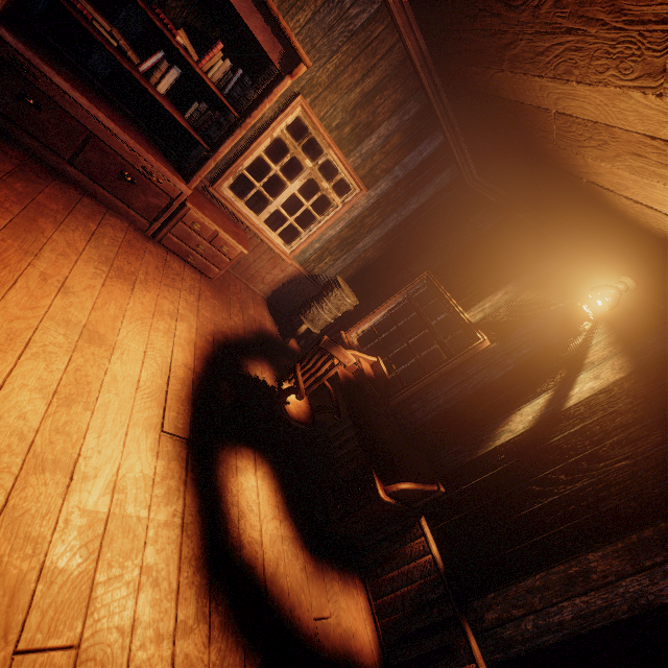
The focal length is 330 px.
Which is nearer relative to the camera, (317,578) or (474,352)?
(317,578)

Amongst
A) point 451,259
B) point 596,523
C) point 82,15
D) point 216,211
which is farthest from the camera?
point 451,259

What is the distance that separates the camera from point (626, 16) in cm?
185

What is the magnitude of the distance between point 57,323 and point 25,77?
243 centimetres

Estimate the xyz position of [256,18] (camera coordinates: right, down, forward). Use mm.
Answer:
(-747, -3033, 3209)

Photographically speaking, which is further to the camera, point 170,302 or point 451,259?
point 451,259

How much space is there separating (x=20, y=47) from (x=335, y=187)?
257 inches

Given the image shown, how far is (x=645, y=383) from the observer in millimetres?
2896

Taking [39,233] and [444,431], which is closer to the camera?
[39,233]

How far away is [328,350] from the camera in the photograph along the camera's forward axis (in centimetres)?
362

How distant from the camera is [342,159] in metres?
4.64

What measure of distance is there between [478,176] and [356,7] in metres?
2.82

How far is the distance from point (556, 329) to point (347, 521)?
293cm

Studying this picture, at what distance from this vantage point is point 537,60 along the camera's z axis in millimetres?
2635

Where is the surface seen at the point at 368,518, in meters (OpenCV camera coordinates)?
(0.35, 1.84, 3.33)

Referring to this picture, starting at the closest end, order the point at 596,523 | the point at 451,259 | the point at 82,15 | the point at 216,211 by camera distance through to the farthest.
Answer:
1. the point at 596,523
2. the point at 82,15
3. the point at 216,211
4. the point at 451,259

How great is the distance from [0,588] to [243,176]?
14578mm

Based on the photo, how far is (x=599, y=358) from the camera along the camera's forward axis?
10.5ft

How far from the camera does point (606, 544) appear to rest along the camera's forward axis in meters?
2.57

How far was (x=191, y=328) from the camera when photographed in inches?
145

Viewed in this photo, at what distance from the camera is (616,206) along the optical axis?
2.95 metres

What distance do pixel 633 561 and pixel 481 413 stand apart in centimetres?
152

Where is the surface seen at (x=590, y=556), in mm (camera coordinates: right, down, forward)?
(1985, 1727, 2588)
